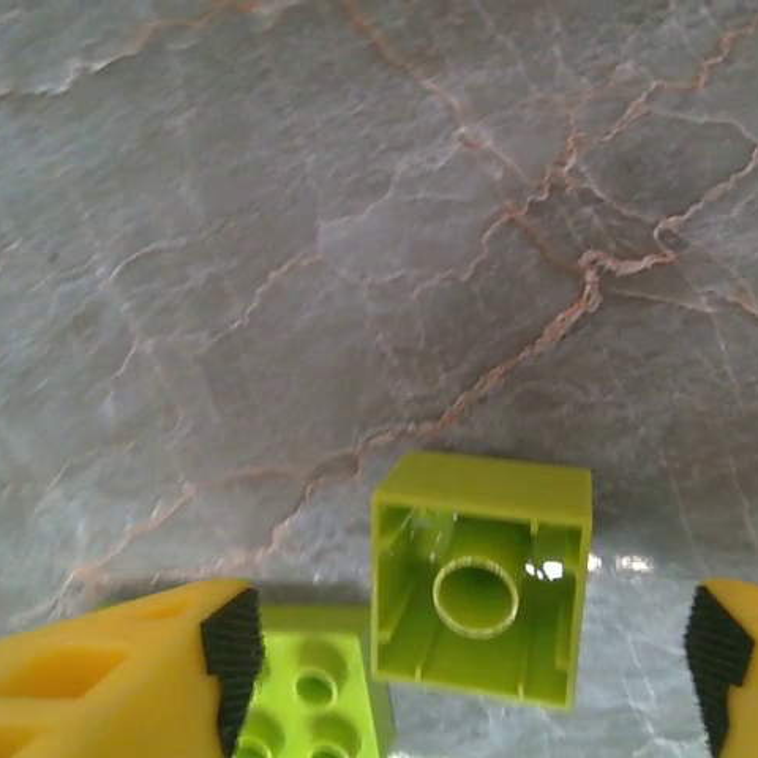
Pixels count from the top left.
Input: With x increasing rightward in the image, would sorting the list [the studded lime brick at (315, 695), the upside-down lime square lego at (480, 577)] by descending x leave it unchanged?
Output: no
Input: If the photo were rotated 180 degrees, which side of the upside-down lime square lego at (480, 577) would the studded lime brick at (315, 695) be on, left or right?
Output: right
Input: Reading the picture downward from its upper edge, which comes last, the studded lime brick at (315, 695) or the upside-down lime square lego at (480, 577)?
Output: the studded lime brick
